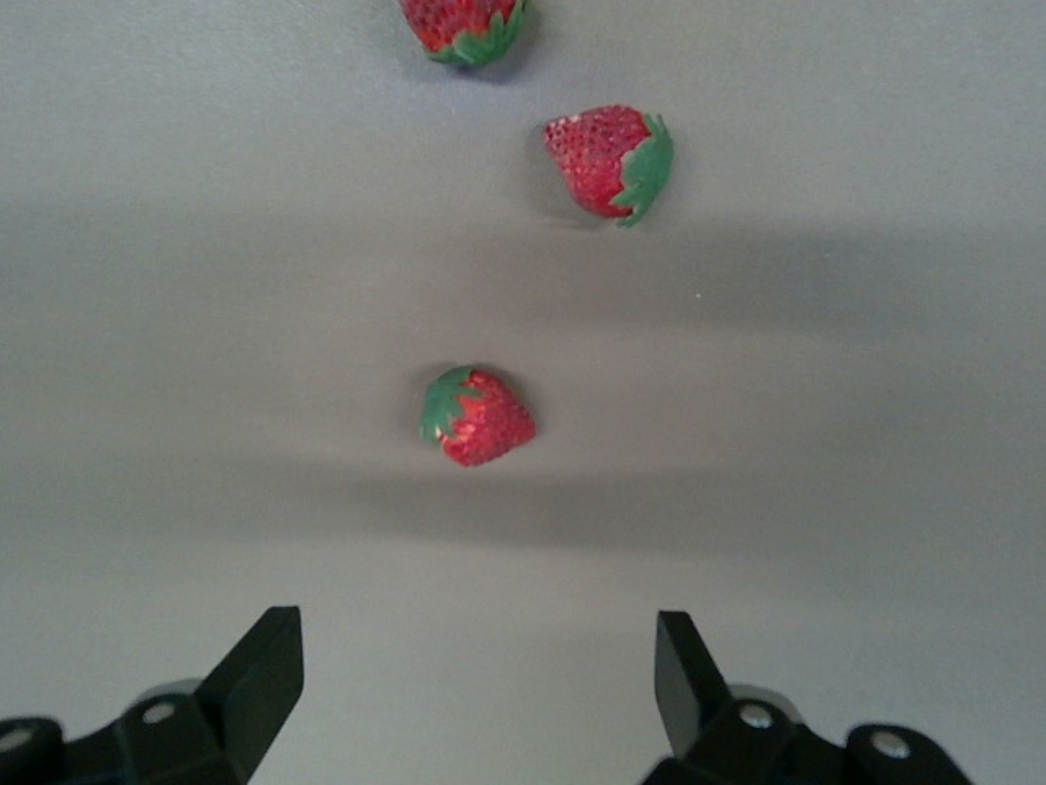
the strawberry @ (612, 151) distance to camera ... 7 in.
